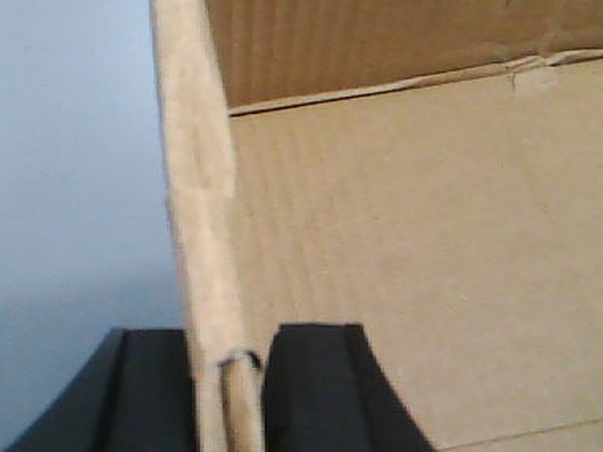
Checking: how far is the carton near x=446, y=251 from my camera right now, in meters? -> 0.319 m.
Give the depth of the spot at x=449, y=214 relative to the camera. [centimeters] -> 32.4 cm.
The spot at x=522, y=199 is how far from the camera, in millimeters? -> 332 mm.
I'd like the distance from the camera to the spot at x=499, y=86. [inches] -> 13.3 in.
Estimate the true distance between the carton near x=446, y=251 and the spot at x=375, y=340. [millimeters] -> 45 mm.
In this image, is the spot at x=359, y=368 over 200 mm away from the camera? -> No.
